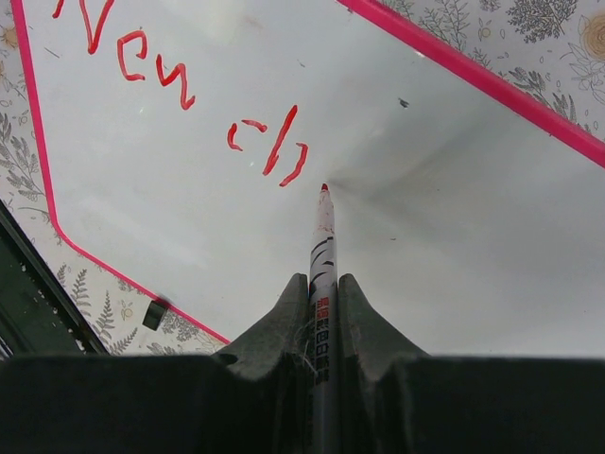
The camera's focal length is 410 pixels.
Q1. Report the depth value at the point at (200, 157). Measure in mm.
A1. About 224 millimeters from the camera.

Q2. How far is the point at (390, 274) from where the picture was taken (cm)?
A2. The camera is 21.8 centimeters from the point at (390, 274).

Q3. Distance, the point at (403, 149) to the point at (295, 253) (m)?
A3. My estimate is 0.097 meters.

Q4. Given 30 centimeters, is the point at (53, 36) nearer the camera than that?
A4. yes

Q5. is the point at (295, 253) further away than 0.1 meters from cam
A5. yes

